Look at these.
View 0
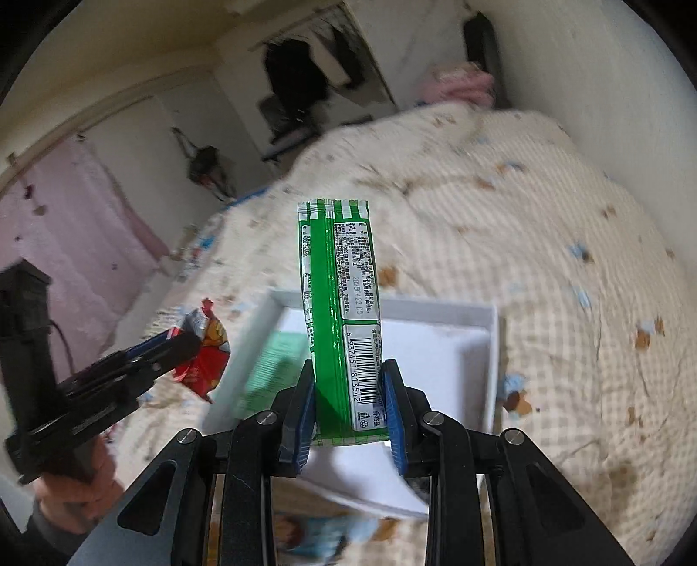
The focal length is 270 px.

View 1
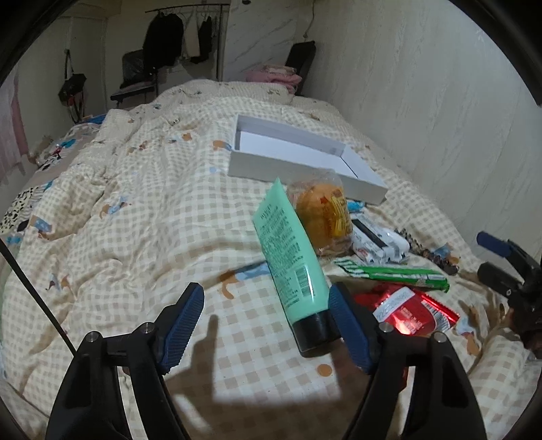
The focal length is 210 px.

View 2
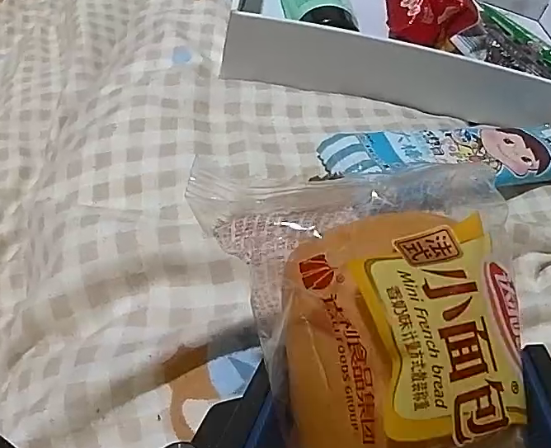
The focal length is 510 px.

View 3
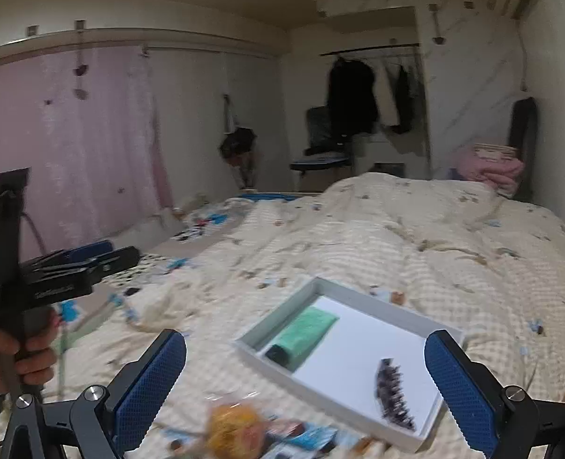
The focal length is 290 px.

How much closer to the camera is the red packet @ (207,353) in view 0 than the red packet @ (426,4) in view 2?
3.5 inches
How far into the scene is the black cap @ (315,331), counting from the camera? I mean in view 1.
approximately 4.5 inches
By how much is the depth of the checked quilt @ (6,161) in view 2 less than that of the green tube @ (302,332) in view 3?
4.8 inches
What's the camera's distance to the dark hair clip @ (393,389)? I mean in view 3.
approximately 11.5 inches
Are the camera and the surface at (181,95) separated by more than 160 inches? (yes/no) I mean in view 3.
no
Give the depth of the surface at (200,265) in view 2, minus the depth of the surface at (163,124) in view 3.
-63.6 inches
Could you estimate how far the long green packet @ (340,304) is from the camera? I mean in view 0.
approximately 4.7 inches
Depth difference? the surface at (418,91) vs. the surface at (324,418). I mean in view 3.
approximately 67.8 inches
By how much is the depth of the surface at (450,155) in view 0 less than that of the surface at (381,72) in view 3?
54.9 inches
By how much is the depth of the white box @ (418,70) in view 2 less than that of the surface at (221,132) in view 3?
79.5 inches
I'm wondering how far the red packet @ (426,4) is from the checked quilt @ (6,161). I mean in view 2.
approximately 10.1 inches
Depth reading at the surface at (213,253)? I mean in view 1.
approximately 7.1 inches
